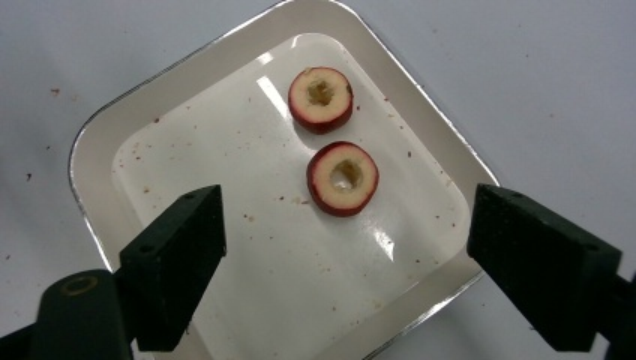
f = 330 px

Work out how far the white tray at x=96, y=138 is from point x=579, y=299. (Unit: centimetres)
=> 18 cm
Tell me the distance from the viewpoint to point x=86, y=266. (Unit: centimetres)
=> 15 cm
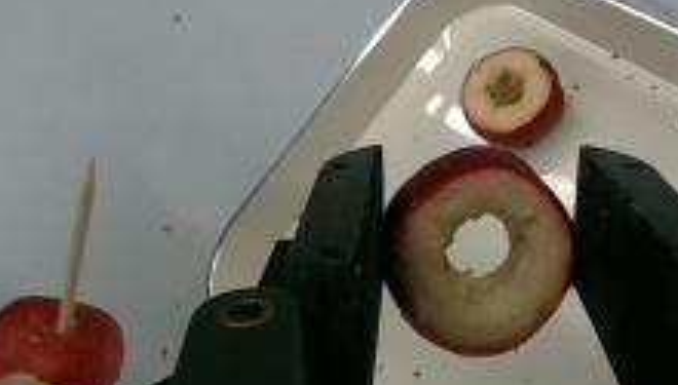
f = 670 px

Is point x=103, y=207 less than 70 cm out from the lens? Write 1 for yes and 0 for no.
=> 1
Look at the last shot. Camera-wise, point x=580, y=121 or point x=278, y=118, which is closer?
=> point x=580, y=121
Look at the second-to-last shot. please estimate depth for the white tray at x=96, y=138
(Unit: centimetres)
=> 15 cm
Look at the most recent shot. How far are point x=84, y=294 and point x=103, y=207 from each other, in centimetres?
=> 4 cm
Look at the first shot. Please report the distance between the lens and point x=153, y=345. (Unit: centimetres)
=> 7 cm
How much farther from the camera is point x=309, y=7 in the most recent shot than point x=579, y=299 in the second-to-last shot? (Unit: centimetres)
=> 21 cm
